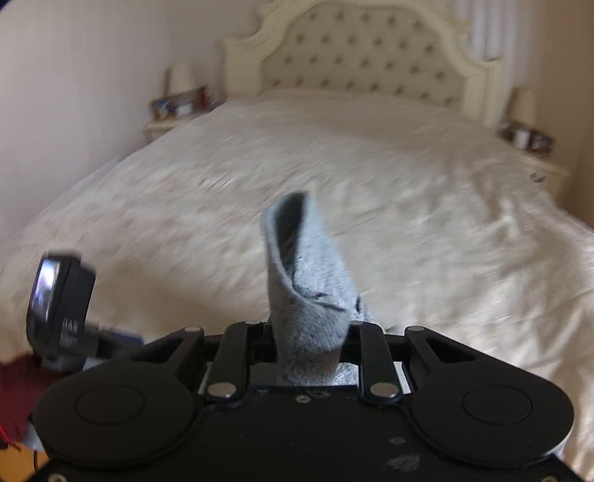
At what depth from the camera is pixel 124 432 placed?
0.037m

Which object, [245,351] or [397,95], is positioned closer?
[245,351]

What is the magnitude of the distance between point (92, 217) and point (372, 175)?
2.809ft

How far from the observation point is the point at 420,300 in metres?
0.432

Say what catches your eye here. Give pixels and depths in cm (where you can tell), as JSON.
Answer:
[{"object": "bed", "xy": [408, 185], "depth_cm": 72.5}, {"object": "pants", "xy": [308, 289]}]

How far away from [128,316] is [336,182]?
1.983ft

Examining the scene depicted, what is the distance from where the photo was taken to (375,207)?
0.640m

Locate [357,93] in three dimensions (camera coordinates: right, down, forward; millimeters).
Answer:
(377, -1118, 1670)

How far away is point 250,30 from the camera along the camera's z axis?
5.171 ft

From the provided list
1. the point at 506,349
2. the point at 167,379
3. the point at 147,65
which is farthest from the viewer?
the point at 147,65

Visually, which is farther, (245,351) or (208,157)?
(208,157)

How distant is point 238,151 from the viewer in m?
0.940

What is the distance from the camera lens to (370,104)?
148.3cm

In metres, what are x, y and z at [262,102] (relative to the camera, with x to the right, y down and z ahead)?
(-0.266, -0.964, 1.559)

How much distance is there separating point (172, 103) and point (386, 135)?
5.871ft

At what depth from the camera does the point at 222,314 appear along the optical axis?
42.3 cm

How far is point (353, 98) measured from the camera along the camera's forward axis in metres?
1.571

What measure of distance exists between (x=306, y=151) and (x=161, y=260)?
2.062 feet
